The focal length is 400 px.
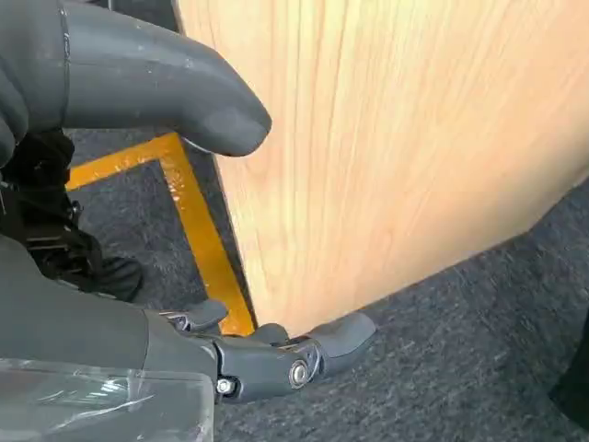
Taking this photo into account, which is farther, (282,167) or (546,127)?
(546,127)

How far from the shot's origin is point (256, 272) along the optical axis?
41.8 cm

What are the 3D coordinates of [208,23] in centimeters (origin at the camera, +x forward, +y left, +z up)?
(18.0, 4.0, 9.0)

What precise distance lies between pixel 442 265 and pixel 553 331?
0.719 ft

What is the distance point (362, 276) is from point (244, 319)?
24.7 cm

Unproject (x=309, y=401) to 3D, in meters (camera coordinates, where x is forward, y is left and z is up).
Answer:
(0.650, -0.024, -0.294)

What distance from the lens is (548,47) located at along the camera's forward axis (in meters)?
0.33

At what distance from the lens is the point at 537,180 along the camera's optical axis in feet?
1.91

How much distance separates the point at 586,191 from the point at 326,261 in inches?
28.61

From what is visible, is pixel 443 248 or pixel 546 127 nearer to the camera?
pixel 546 127

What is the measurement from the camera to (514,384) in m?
0.67

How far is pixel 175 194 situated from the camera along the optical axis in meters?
0.85

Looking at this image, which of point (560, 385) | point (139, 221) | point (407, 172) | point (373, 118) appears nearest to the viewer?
point (373, 118)

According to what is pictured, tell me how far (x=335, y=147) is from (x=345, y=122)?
0.96 inches

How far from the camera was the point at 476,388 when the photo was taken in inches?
26.33

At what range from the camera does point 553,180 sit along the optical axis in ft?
2.03

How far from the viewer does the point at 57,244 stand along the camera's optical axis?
32.3 cm

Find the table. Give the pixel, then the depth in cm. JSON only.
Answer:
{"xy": [433, 137], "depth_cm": 35.7}
